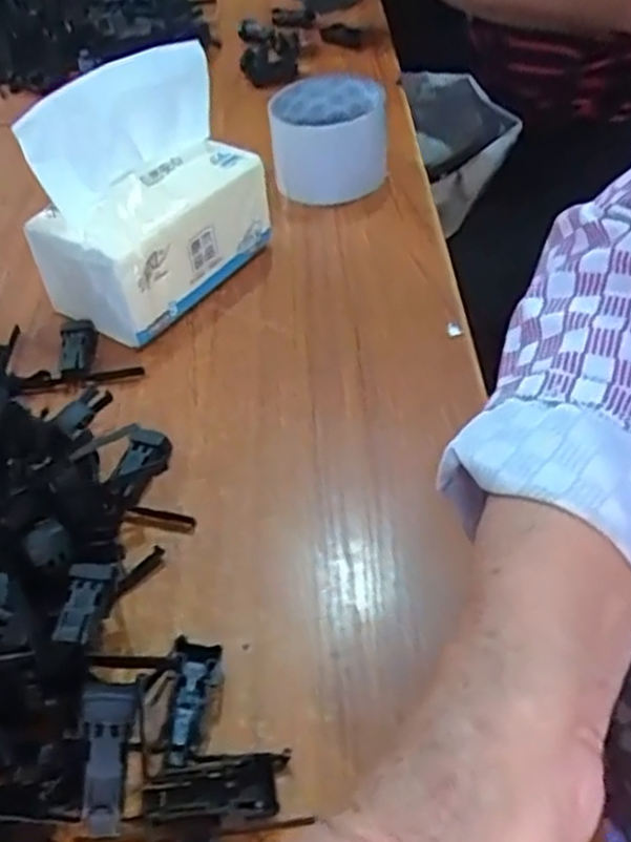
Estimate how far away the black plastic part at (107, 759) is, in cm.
27.6
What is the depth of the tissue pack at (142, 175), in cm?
49.6
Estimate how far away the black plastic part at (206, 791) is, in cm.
28.8
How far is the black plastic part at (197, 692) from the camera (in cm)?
31.3
